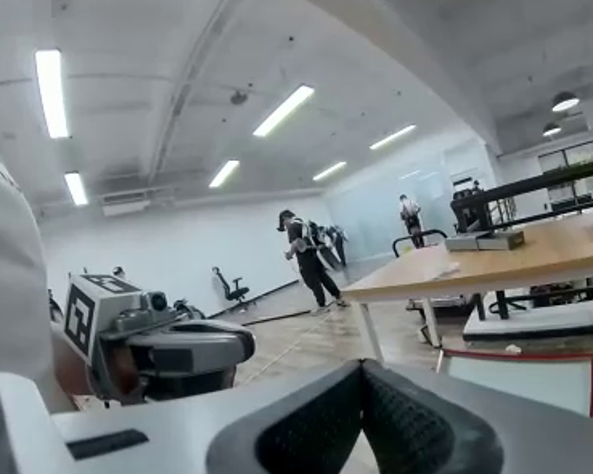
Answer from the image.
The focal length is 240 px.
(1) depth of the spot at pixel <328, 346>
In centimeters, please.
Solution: Approx. 236.5 centimeters
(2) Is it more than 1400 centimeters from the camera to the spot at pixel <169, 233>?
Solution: No
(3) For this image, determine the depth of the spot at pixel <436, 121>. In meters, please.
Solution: Approx. 5.103 meters
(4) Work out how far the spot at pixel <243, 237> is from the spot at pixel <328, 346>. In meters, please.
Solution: Approx. 4.979 meters
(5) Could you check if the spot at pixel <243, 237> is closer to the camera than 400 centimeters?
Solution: No
